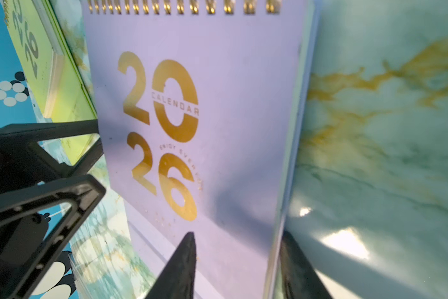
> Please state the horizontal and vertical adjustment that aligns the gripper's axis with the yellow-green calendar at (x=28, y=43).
It's 24.3 centimetres left and 5.2 centimetres up.
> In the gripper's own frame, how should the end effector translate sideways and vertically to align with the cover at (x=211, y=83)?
Move the gripper 0.9 centimetres left and 6.2 centimetres up.
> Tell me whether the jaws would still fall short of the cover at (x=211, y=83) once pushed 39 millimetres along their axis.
nope
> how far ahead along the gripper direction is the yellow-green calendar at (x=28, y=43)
20.1 centimetres along the approach axis.
